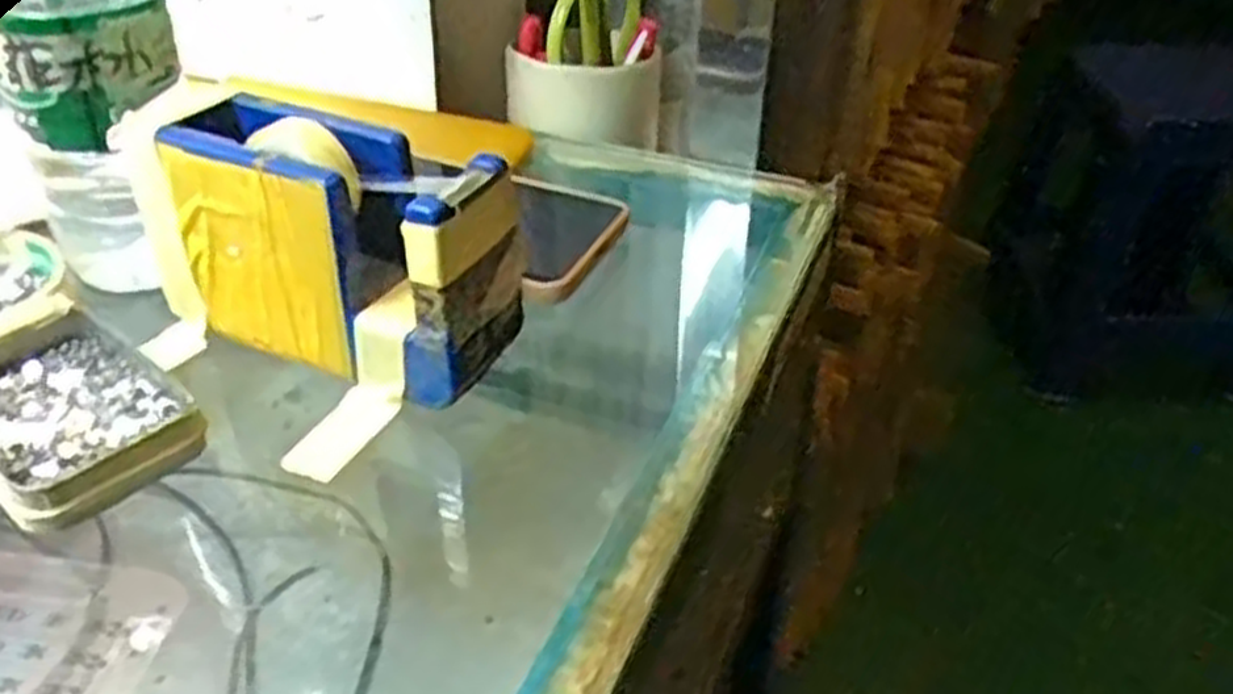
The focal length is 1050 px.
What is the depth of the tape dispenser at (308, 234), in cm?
36.1
